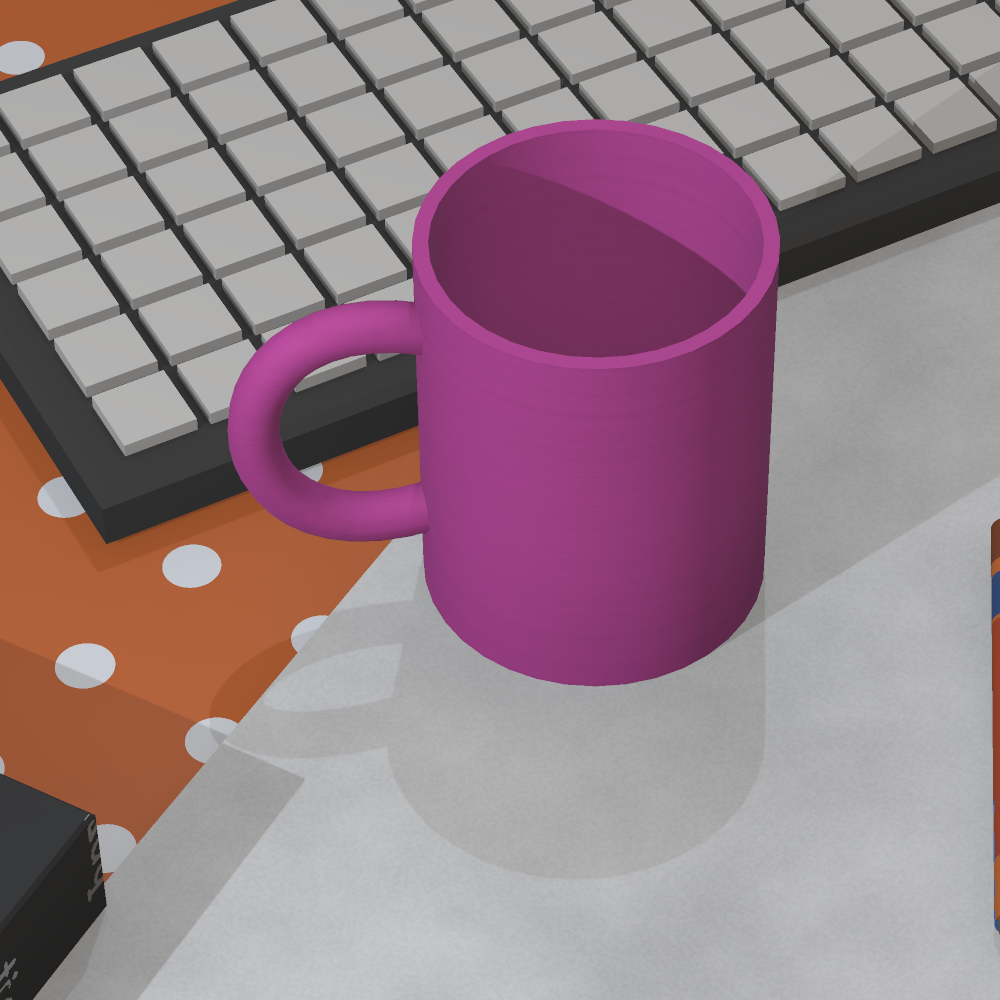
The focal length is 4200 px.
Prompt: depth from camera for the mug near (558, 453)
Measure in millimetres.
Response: 768 millimeters

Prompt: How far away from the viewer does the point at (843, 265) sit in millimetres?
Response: 895 millimeters

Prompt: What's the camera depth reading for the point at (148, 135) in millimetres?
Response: 905 millimeters

